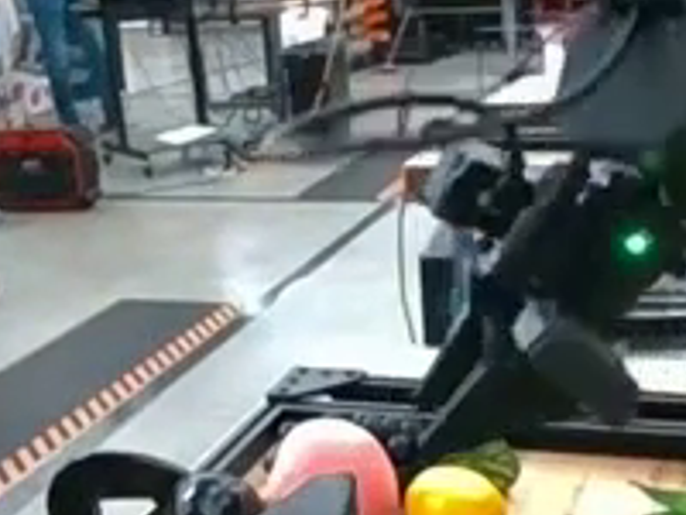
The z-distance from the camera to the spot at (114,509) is 71.6 centimeters.
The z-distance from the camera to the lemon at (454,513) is 61.3 centimeters.
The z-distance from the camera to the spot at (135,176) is 570.6 centimeters.
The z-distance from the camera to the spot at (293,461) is 64.5 centimeters.
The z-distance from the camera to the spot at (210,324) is 358.0 centimeters.
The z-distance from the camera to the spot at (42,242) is 471.6 centimeters.
